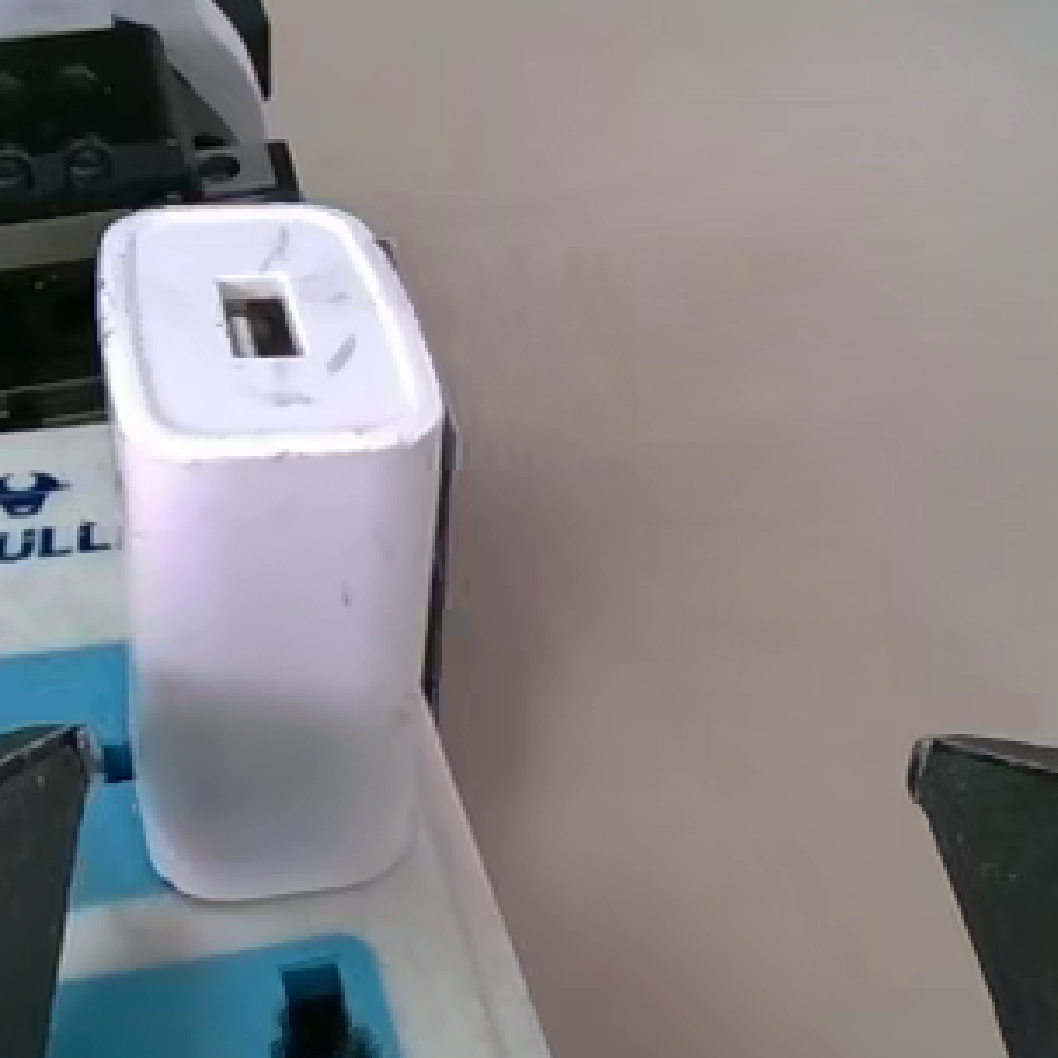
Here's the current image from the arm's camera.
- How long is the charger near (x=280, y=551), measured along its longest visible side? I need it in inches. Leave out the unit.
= 2.6
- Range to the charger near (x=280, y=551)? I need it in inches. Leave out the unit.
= 4.3
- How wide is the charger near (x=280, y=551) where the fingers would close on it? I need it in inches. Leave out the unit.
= 1.0
